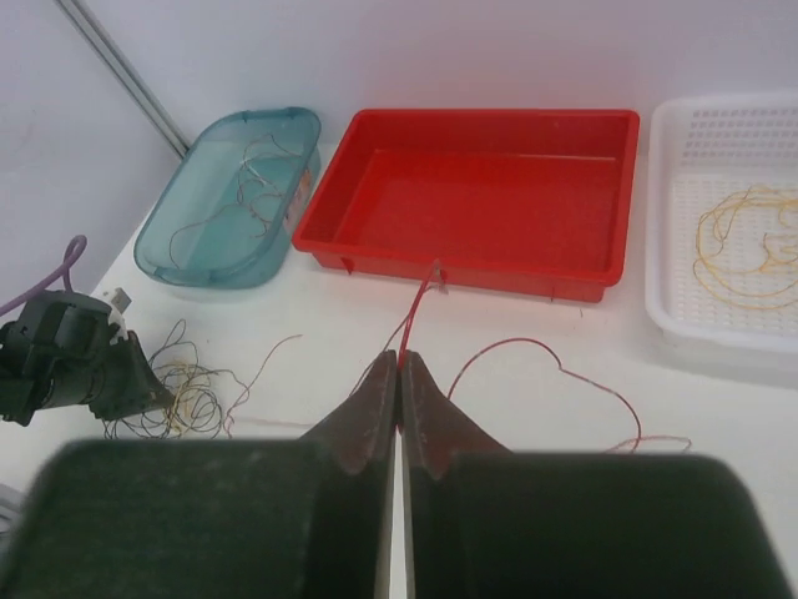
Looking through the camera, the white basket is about 65.3 cm away.
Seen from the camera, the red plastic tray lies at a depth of 74.1 cm.
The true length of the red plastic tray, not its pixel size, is 43.6 cm.
